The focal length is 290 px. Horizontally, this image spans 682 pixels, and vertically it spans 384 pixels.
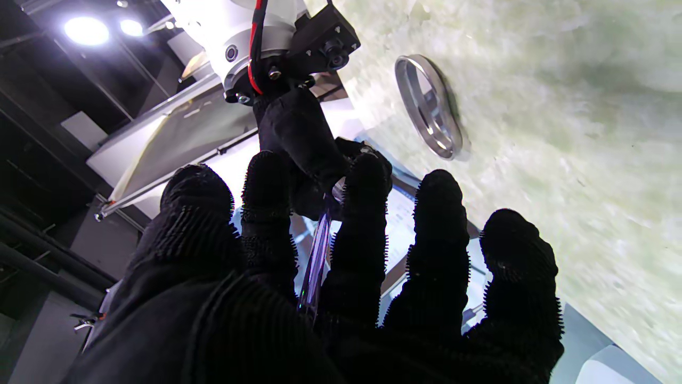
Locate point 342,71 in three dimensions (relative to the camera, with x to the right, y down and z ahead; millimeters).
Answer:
(15, -352, 857)

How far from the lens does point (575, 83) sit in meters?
0.241

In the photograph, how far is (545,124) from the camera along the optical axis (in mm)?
297

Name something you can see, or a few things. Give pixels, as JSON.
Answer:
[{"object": "clear rod", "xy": [315, 261]}]

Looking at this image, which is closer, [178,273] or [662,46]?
[178,273]

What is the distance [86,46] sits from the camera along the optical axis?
3.498m

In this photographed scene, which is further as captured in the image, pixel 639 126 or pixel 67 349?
pixel 67 349

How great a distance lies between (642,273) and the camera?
11.59 inches

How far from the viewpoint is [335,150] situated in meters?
0.181

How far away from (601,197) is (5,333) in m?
2.648

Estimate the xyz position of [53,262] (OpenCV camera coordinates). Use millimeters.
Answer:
(-1898, 478, 1911)

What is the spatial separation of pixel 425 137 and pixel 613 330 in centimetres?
39.7

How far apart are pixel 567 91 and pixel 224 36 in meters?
0.293

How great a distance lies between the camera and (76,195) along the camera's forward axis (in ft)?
8.384

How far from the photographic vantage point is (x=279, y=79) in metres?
0.233

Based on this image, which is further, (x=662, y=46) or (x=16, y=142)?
(x=16, y=142)

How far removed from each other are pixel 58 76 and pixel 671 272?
15.163 feet

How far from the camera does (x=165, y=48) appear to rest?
16.182 ft
